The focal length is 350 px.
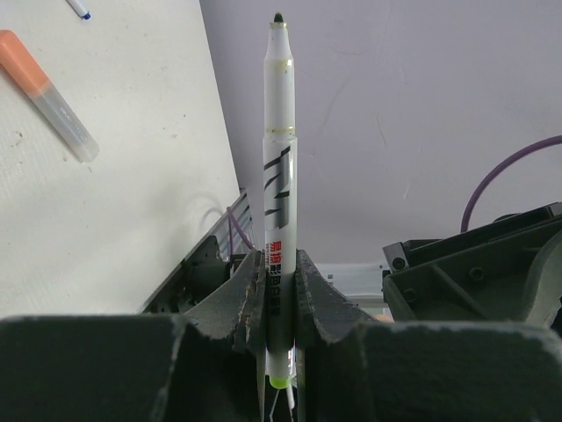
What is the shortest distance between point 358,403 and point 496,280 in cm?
12.9

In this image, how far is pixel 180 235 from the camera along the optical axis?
501 millimetres

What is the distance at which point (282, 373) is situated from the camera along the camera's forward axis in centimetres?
11.9

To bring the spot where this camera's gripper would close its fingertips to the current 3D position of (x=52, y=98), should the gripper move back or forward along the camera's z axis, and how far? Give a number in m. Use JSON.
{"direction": "forward", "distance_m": 0.139}

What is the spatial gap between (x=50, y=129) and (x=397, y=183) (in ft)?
1.960

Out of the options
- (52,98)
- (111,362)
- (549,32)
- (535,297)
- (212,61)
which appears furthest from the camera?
(212,61)

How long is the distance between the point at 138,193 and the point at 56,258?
133 mm

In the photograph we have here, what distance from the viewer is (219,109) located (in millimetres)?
666

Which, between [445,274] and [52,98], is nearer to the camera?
[445,274]

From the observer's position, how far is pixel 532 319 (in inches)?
4.02

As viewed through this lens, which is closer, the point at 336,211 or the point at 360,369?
the point at 360,369

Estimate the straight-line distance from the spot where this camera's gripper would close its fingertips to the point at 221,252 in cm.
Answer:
49.6

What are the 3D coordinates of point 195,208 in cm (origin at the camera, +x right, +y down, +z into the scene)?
(-13.7, -0.9, 55.0)

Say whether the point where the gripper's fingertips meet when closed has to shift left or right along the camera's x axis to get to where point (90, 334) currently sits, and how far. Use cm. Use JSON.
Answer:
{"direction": "left", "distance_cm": 1.8}

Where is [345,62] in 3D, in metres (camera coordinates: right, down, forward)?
(0.119, -0.280, 0.633)

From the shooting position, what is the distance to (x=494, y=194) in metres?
0.680

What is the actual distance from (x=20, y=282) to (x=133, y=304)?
0.140 m

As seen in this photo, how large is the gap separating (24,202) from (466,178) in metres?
0.696

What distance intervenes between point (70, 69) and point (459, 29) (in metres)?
0.584

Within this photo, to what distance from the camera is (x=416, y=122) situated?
0.647 m

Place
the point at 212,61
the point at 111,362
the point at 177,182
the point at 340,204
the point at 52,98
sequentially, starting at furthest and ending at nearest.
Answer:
the point at 340,204, the point at 212,61, the point at 177,182, the point at 52,98, the point at 111,362

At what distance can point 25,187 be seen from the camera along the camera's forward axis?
0.277 m

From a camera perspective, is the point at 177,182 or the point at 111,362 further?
the point at 177,182

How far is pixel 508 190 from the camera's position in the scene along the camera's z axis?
2.201ft

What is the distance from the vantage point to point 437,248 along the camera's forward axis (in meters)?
0.177

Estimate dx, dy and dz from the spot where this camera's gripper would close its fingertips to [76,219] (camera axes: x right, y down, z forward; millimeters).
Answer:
(-194, -13, 174)

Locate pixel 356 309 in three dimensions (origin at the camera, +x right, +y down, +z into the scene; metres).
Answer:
(0.018, 0.023, 0.083)
